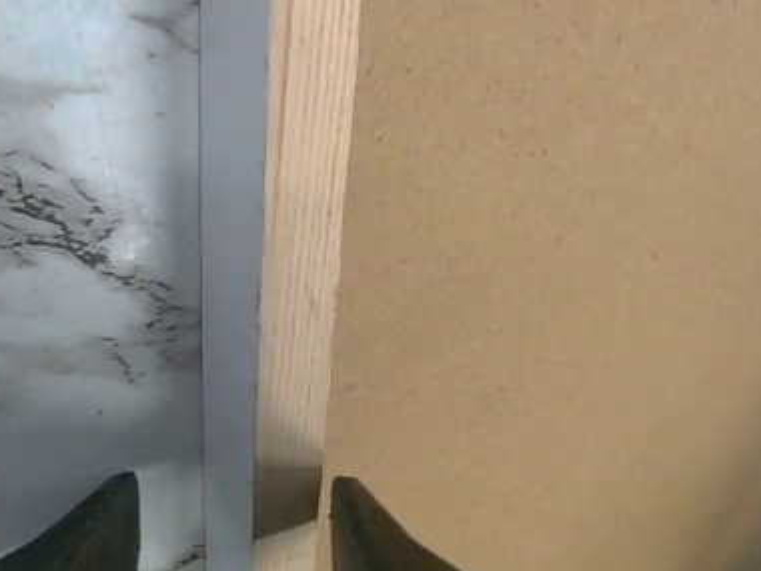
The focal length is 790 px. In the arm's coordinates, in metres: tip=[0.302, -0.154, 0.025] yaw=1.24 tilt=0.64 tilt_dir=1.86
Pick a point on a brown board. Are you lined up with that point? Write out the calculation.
Brown board: at (619, 333)
Going straight down, the gripper lands at: (233, 493)
Offset right in the picture ≈ 0.115 m
Offset up in the picture ≈ 0.005 m
Picture right, in the arm's axes = (cos(yaw), sin(yaw)) = (cos(1.24), sin(1.24)) = (0.325, 0.946)
Picture up, in the arm's axes = (-sin(yaw), cos(yaw)) = (-0.946, 0.325)
Move = offset right × picture right + offset up × picture up = 0.115 × (0.325, 0.946) + 0.005 × (-0.946, 0.325) = (0.033, 0.110) m
New position = tip + move = (0.302, -0.154) + (0.033, 0.110) = (0.335, -0.044) m
Length of the move = √(0.033² + 0.110²) = 0.115 m
Lined up (within 0.02 m)? 0.115 ≥ 0.02, so no
